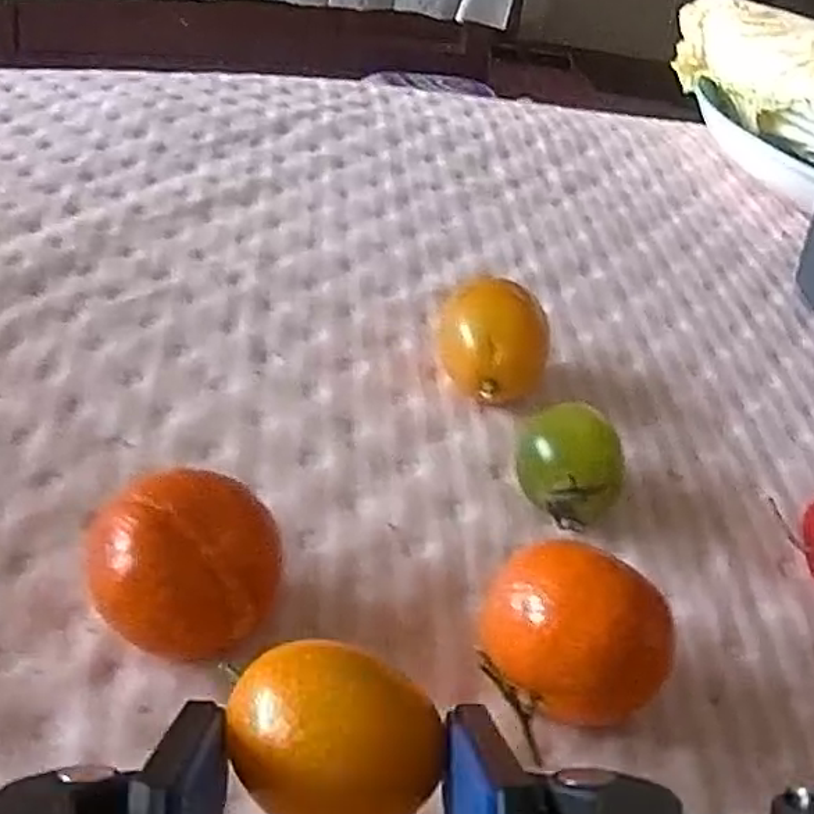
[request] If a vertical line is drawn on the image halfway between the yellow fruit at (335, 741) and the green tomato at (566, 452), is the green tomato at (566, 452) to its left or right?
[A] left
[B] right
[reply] B
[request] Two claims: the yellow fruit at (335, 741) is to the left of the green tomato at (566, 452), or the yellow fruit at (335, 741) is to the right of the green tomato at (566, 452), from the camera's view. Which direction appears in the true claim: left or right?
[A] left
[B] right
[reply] A
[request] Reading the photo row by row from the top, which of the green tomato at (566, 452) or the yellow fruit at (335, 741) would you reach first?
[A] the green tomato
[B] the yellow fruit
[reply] A
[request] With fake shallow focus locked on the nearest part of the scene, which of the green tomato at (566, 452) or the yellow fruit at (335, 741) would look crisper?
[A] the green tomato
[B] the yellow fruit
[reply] B
